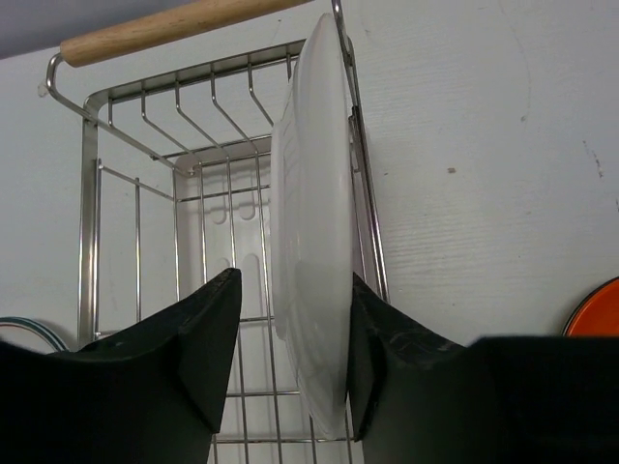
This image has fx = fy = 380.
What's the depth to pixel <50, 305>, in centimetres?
39.6 cm.

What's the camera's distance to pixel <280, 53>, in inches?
8.7 in.

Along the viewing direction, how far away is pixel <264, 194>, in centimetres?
35.1 cm.

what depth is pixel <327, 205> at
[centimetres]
11.7 cm.

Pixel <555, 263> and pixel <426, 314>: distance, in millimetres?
108 mm.

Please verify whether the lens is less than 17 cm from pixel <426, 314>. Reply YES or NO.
NO.

